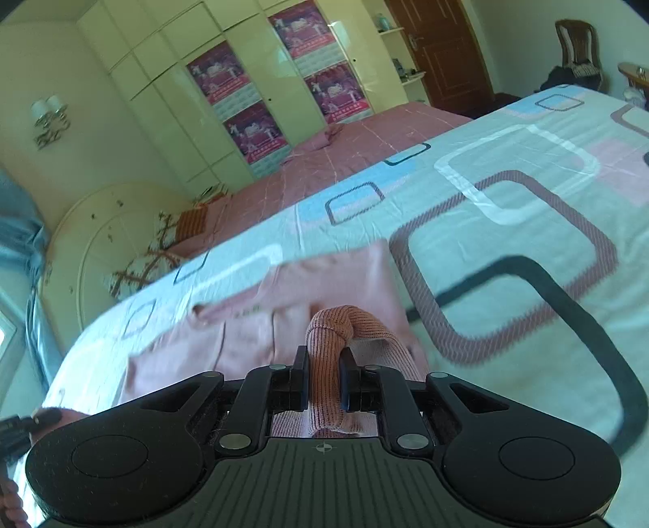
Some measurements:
Guess how far pixel (108, 390) is from the lens. Tell me briefly.
Close to 48.8 cm.
400 cm — is pixel (351, 26) closer than that to the camera? Write 1 for yes and 0 for no.
1
How much depth separates pixel (196, 431) from pixel (125, 206)? Tell me briefly.
Pixel (125, 206) is 150.5 cm farther back.
Compare the depth of pixel (492, 213) and pixel (345, 25). Which is farther? Tell me briefly.
It would be pixel (345, 25).
What's the z-distance of pixel (200, 493) from the camera? Tell me briefly.
4.1 cm, roughly.
